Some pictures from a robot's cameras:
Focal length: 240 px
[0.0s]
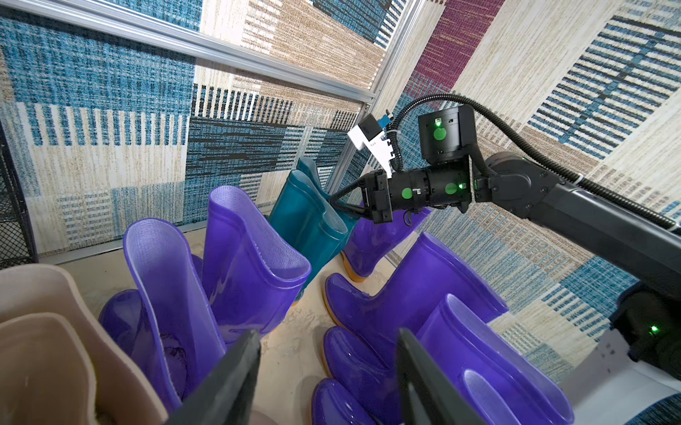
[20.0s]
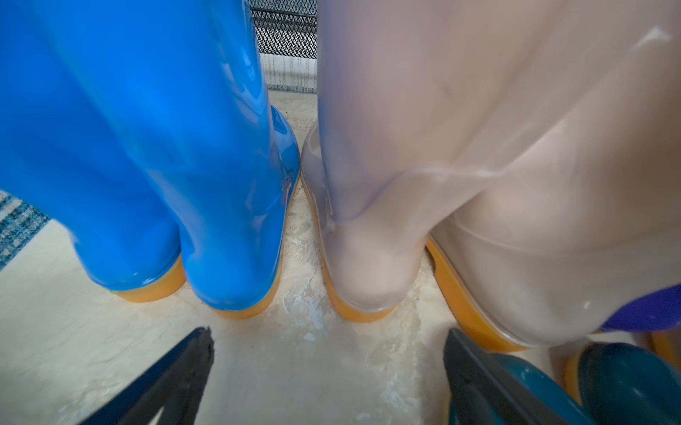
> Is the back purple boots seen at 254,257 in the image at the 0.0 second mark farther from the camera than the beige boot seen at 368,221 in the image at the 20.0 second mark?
Yes
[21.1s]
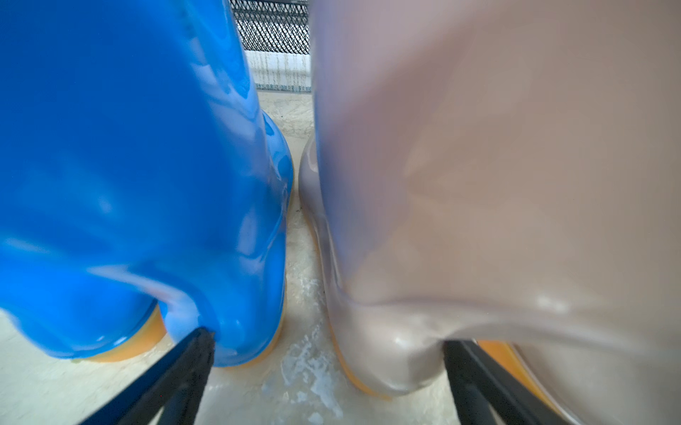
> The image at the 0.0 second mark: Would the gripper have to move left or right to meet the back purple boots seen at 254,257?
left
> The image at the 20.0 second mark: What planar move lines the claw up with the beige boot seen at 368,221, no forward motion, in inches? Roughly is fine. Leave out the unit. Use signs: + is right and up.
(1, 1)
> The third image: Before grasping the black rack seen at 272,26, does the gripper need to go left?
Yes
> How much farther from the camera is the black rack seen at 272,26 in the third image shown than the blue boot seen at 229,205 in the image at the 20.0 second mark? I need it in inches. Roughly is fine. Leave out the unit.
9
